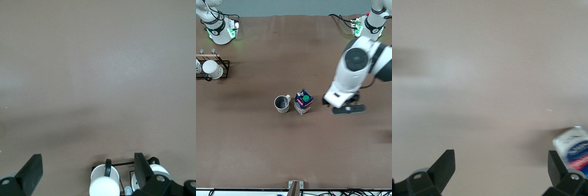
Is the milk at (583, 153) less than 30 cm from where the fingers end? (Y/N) Y
